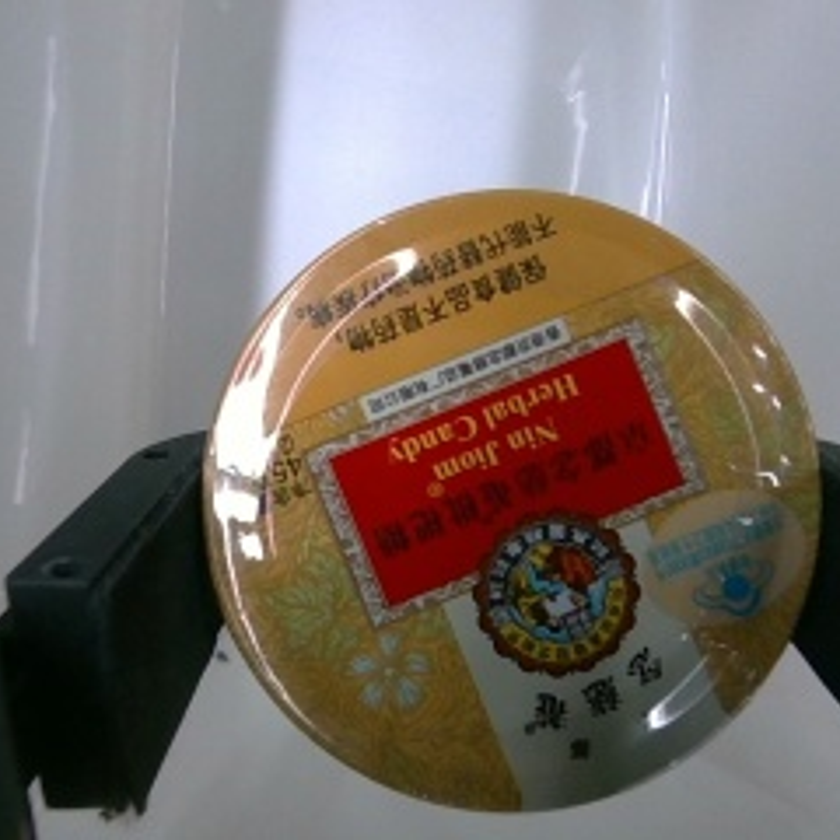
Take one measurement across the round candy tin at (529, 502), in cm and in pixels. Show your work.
Physical size ≈ 6.7 cm
Edges: (211, 502), (817, 502)
Size in pixels = 817 - 211 = 606 px
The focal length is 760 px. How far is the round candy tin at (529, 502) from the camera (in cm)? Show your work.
Depth = focal length · physical size / size in pixels = 760 · 6.7 / 606 = 8.4 cm
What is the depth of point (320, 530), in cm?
8.1
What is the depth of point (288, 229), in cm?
23.1
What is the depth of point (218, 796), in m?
0.243
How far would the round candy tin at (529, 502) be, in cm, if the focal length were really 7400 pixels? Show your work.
Depth = focal length · physical size / size in pixels = 7400 · 6.7 / 606 = 81.8 cm
